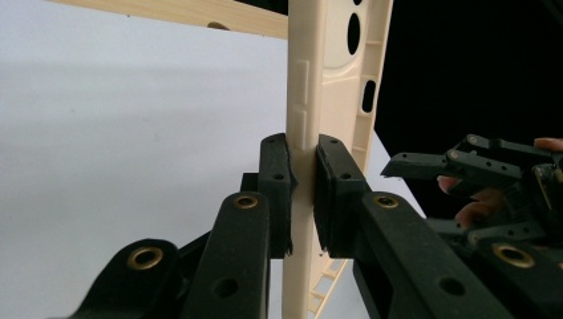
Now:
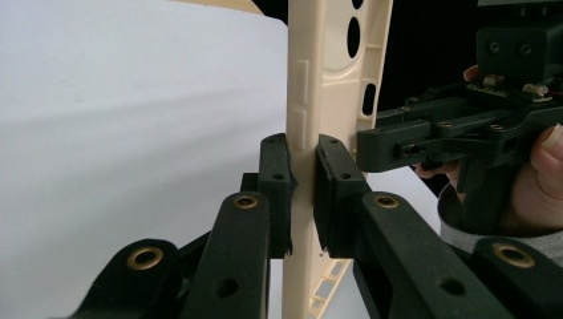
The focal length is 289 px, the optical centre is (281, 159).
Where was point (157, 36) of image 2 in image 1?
[221, 71]
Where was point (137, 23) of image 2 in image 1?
[205, 57]
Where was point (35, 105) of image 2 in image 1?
[124, 144]
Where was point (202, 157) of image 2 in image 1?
hidden
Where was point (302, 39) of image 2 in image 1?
moved
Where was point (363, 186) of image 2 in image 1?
on the gripper
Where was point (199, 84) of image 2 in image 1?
[253, 122]
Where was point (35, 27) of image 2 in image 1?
[126, 63]
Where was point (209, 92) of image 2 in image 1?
[260, 131]
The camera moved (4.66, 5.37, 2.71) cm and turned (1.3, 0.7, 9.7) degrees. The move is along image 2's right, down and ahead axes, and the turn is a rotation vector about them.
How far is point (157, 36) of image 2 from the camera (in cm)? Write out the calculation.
Same point in image 1: (221, 71)
Lens distortion: small
Without the rotation = (221, 71) rotated by (-1.3, -0.7, -9.7) degrees = (204, 89)
Disparity in y = 89 − 36 = 53 px
Pixels from centre = 89 − 159 = -70 px
Depth = (focal length × move down − pixels from centre × move ahead) ÷ disparity = (289 × 5.37 − (-70) × 2.71) ÷ 53 = (1551.93 − (-189.7)) ÷ 53 = 1741.63 ÷ 53 = 32.9 cm
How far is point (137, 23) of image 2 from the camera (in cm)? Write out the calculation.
Same point in image 1: (205, 57)
Lens distortion: small
Without the rotation = (205, 57) rotated by (-1.3, -0.7, -9.7) degrees = (186, 78)
Disparity in y = 78 − 23 = 55 px
Pixels from centre = 78 − 159 = -81 px
Depth = (focal length × move down − pixels from centre × move ahead) ÷ disparity = (289 × 5.37 − (-81) × 2.71) ÷ 55 = (1551.93 − (-219.51)) ÷ 55 = 1771.44 ÷ 55 = 32.2 cm
